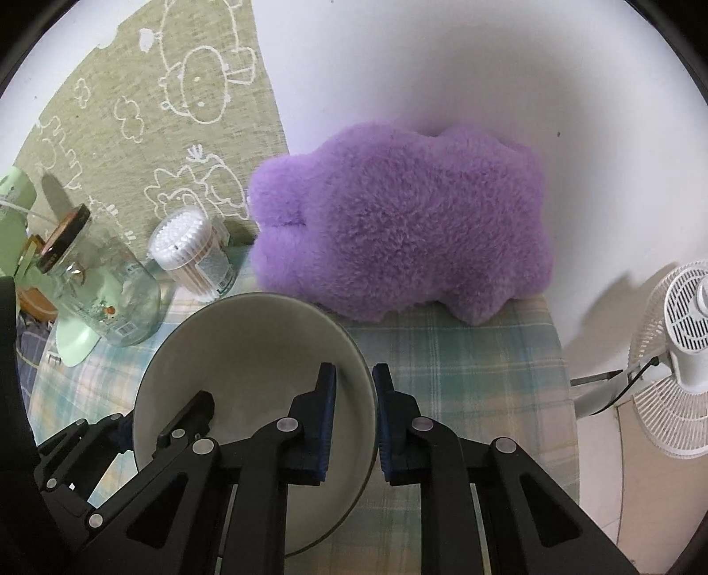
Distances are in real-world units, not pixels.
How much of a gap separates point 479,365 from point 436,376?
1.27 inches

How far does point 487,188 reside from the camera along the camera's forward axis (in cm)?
13.2

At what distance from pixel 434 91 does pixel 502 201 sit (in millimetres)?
95

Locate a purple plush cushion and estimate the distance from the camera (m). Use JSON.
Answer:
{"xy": [406, 220], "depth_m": 0.141}

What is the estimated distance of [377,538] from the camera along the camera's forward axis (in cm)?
11.8

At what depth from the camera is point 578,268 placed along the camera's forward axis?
0.27 metres

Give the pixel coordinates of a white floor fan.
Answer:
[676,353]

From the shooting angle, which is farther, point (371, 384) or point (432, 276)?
point (432, 276)

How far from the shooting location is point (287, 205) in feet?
0.58

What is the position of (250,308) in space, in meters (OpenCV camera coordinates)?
(-0.053, 0.002, 0.136)

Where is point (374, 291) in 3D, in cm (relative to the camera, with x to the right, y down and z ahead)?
(1.3, -0.7, 16.9)

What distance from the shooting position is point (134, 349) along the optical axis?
0.703 feet

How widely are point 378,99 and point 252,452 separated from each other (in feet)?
0.69

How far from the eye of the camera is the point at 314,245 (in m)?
0.17

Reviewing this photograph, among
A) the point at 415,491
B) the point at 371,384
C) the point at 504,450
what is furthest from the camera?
the point at 415,491

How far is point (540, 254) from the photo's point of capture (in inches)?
6.01

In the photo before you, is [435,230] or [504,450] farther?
[435,230]

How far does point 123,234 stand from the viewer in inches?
10.45

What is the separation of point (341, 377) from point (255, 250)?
0.12m
